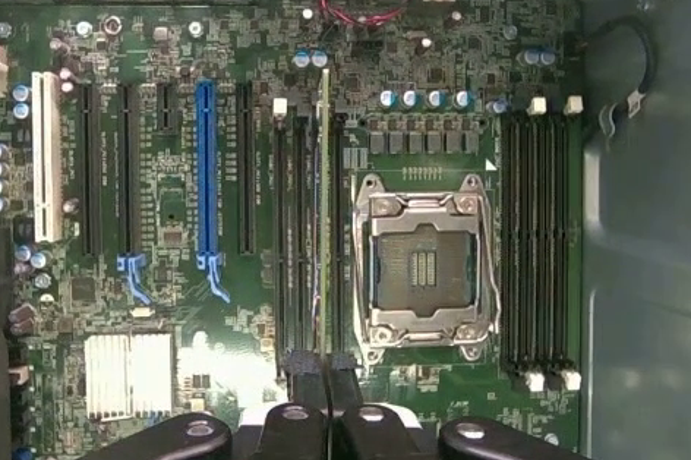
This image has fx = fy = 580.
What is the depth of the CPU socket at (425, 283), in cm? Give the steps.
True size ≈ 8.4 cm
Edges: (424, 193), (427, 346)
Size in pixels = sqrt((427 - 424)^2 + (346 - 193)^2) = 153 px
Distance = focal length * true size / size in pixels = 580 * 8.4 / 153 = 31.8 cm
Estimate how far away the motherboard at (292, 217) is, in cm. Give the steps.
True size ≈ 30.8 cm
Edges: (10, 225), (580, 210)
Size in pixels = sqrt((580 - 10)^2 + (225 - 210)^2) = 570 px
Distance = focal length * true size / size in pixels = 580 * 30.8 / 570 = 31.3 cm
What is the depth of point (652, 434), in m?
0.267
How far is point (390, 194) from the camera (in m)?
0.311
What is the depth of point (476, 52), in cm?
31.5
